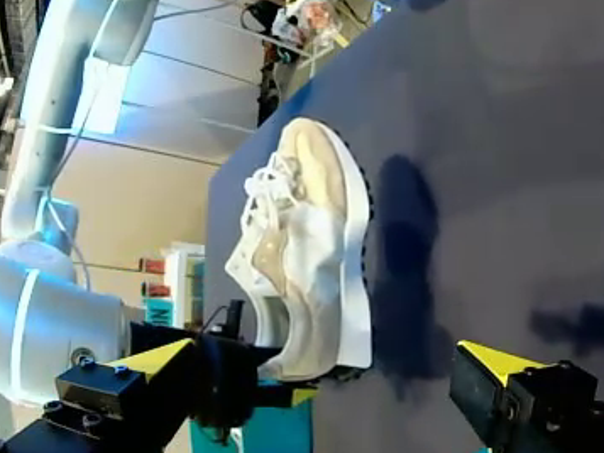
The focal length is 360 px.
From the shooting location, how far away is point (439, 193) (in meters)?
0.429

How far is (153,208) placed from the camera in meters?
2.226

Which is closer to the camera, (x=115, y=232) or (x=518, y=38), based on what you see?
(x=518, y=38)

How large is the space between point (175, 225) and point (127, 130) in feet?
2.392

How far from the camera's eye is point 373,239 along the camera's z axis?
0.525 meters

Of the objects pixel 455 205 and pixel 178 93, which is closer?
pixel 455 205

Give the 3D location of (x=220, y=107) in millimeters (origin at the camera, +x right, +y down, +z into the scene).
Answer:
(-630, -904, 2583)

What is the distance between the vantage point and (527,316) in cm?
30.5

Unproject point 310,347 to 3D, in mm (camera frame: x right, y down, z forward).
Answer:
(7, 113, 320)

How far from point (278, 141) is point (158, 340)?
671mm

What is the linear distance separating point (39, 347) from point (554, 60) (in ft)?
1.753

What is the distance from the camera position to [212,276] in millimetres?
1141

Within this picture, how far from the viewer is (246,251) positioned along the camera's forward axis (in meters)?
0.341

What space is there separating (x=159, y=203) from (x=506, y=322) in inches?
89.08

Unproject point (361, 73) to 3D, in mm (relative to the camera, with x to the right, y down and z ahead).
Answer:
(104, -276, 598)

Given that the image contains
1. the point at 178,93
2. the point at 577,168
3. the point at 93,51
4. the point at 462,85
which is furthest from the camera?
the point at 178,93

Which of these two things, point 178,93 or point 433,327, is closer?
point 433,327

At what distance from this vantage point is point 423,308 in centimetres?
42.6

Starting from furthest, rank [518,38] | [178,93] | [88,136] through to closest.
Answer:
1. [178,93]
2. [88,136]
3. [518,38]

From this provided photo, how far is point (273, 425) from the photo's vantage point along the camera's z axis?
55.4 cm

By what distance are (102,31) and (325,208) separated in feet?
1.649

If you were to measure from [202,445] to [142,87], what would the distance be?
7.555 feet

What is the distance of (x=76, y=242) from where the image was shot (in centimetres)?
195.4
